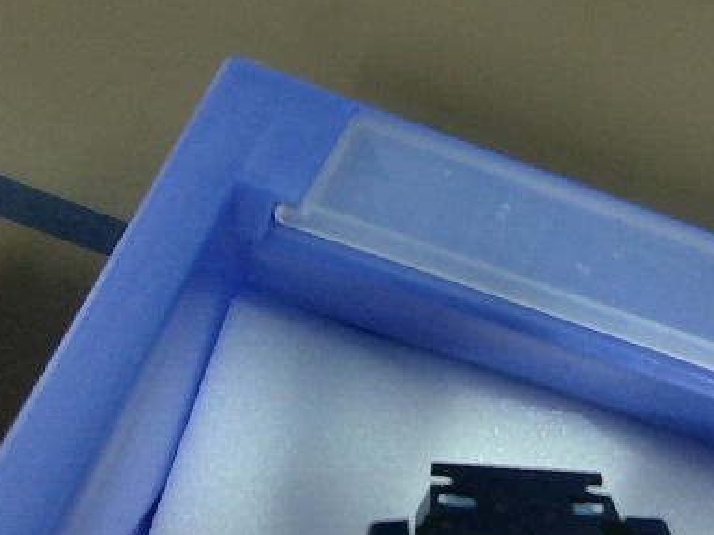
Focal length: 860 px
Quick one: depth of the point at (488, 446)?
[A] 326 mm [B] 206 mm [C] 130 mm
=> B
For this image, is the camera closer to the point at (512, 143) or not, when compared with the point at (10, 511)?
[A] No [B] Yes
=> A
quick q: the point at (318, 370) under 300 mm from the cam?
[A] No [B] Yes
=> B
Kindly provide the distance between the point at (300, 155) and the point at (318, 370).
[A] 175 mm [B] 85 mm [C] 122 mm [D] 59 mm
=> D
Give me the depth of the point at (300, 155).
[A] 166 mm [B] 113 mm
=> A
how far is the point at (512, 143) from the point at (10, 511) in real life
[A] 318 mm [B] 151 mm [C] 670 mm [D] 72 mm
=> B
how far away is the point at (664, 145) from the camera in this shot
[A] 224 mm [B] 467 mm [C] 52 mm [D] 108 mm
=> A
